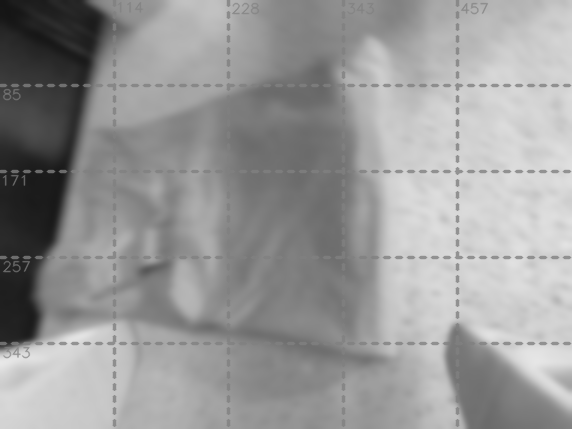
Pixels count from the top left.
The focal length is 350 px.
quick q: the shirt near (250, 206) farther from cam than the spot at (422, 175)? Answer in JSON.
{"answer": true}
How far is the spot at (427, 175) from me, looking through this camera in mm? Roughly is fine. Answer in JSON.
{"answer_mm": 228}
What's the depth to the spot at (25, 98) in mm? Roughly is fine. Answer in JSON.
{"answer_mm": 502}
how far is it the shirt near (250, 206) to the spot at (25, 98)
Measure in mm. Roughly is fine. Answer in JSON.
{"answer_mm": 433}
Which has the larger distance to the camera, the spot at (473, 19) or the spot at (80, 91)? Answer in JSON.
{"answer": "spot at (80, 91)"}
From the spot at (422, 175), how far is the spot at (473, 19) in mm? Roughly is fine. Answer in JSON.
{"answer_mm": 114}
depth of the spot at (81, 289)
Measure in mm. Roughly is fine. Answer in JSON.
{"answer_mm": 381}
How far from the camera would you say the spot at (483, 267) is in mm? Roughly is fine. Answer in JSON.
{"answer_mm": 198}
